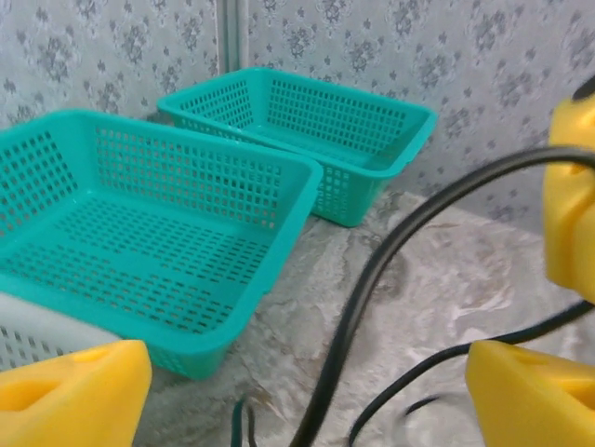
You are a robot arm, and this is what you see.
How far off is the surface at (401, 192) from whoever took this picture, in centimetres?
Around 56.8 centimetres.
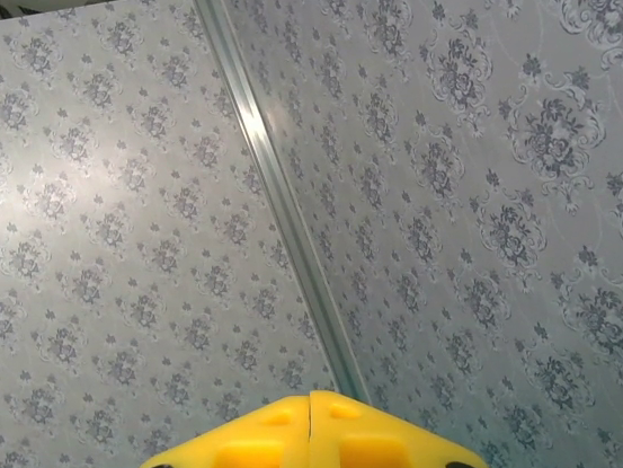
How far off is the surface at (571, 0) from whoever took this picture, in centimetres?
Around 24.7 centimetres.
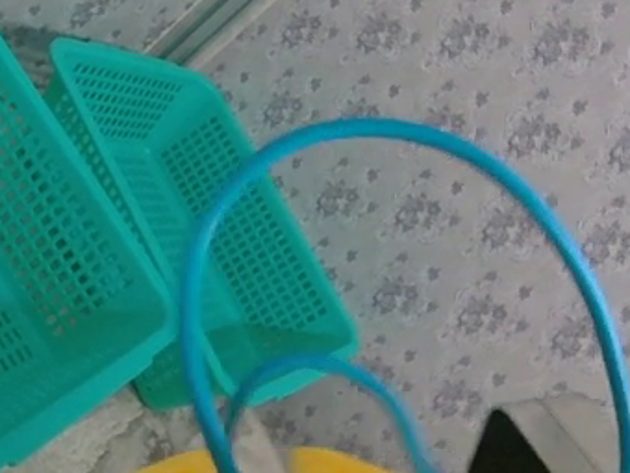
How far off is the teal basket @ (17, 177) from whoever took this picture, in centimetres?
Around 53.5 centimetres.
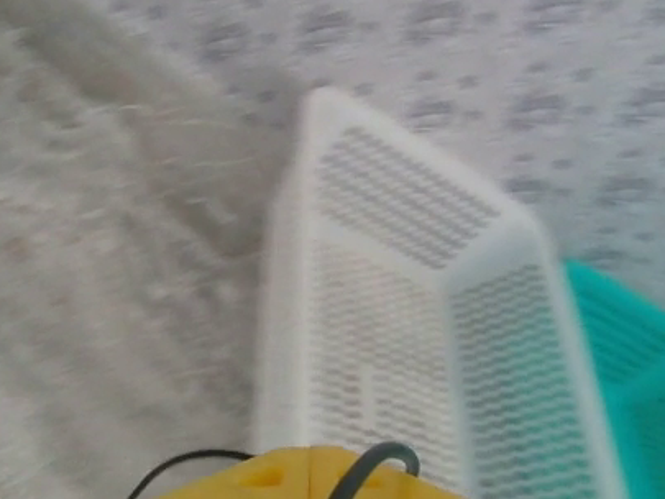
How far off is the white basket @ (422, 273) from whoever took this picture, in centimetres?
Around 58.9 centimetres.
